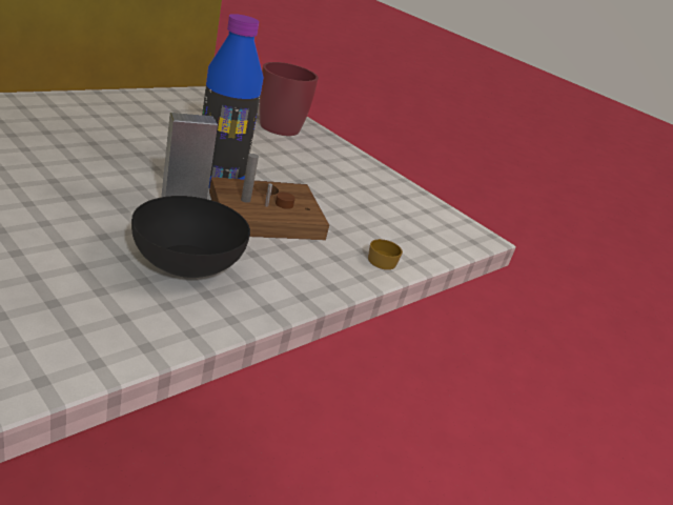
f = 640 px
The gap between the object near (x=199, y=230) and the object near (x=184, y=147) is 3 cm.
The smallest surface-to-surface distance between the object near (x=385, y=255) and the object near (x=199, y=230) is 13 cm.
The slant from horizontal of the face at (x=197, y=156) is 90°.
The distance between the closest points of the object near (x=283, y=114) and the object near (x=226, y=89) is 14 cm.
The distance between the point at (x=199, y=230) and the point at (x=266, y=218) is 7 cm.
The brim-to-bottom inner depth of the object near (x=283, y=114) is 8 cm.
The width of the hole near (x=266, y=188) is 3 cm.
